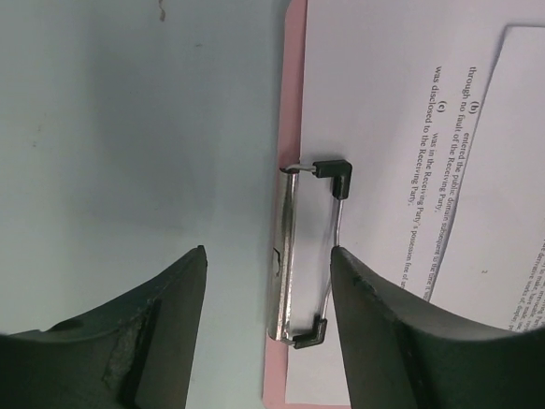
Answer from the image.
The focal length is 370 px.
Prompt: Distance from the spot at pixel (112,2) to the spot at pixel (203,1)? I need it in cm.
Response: 3.1 cm

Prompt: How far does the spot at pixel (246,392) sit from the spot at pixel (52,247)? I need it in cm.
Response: 13.0 cm

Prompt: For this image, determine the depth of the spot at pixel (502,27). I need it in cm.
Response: 13.3 cm

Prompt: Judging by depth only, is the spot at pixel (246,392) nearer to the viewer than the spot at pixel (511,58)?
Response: no

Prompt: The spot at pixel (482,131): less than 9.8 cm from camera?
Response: no

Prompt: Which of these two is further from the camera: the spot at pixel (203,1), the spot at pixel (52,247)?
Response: the spot at pixel (52,247)

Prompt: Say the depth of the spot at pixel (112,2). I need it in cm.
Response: 12.7 cm

